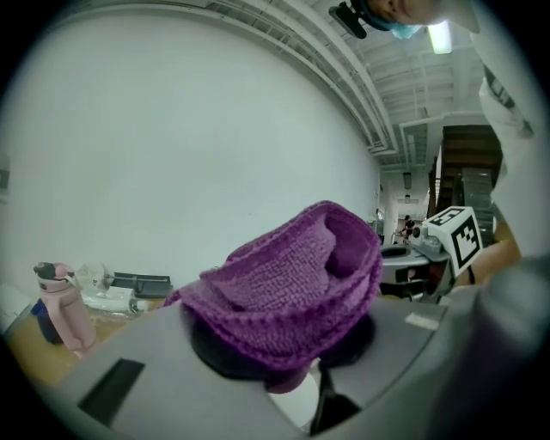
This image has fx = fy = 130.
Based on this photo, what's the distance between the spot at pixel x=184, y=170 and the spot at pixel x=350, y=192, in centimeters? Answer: 170.5 cm.
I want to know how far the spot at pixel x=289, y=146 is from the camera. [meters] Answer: 0.867 m.
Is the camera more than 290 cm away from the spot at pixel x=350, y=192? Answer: No.
